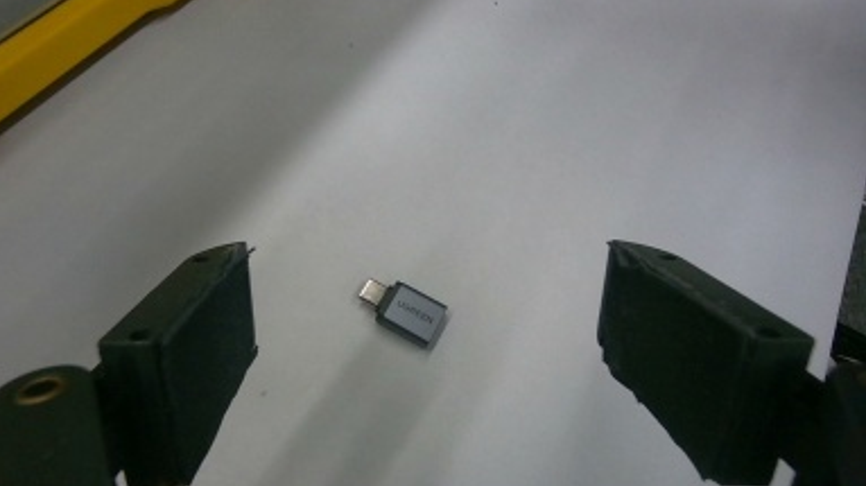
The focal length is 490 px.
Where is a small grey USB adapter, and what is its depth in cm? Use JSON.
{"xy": [408, 310], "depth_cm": 15.3}
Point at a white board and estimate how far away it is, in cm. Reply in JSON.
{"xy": [541, 100], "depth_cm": 20.6}
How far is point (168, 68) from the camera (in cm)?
20.2
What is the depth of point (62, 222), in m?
0.167
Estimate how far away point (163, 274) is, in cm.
16.1
